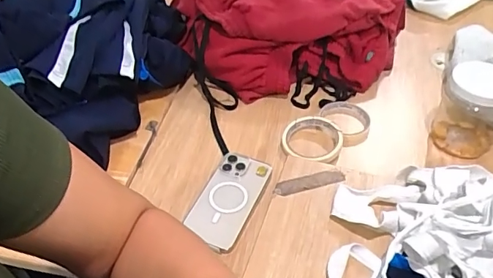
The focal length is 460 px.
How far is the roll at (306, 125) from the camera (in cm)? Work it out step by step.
Edge pixels: (280, 139), (343, 139)
Physical size parallel to the image plane ≈ 10.0 cm
Size in the image = 343 − 280 = 63 px
Depth = focal length × physical size ÷ size in the image = 460 × 10.0 ÷ 63 = 73.0 cm
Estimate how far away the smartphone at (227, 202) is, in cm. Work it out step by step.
Edge pixels: (261, 161), (210, 246)
Physical size parallel to the image plane ≈ 14.1 cm
Size in the image = √((261 − 210)² + (246 − 161)²) = 99 px
Depth = focal length × physical size ÷ size in the image = 460 × 14.1 ÷ 99 = 65.5 cm
